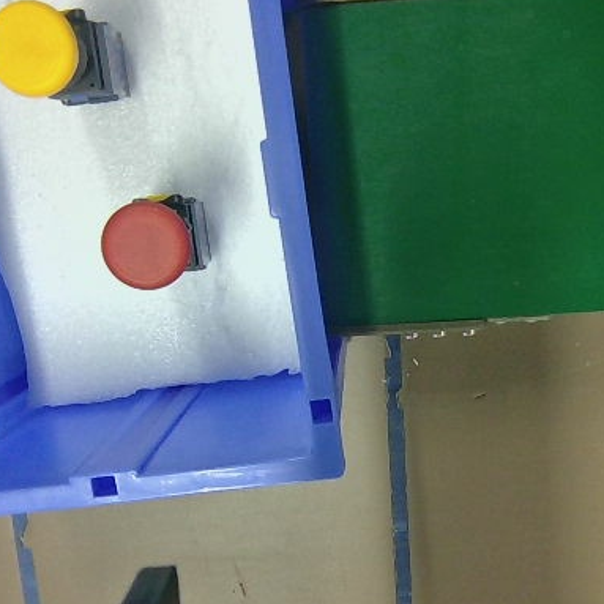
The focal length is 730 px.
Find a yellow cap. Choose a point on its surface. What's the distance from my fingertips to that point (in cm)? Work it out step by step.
Where the fingertips would meet: at (397, 580), depth ≈ 16.0 cm
Yellow cap: at (32, 51), depth ≈ 29.9 cm
Forward = object depth - fingertip depth = 29.9 - 16.0 = 13.9 cm
Right of the fingertips ≈ -13.9 cm
Down from the fingertips ≈ -16.7 cm
Straight-line distance = sqrt(forward^2 + right^2 + down^2) = sqrt(13.9^2 + (-13.9)^2 + (-16.7)^2) = 25.8 cm
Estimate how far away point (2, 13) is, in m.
0.30
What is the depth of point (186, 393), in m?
0.40
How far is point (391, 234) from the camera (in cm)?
34.5
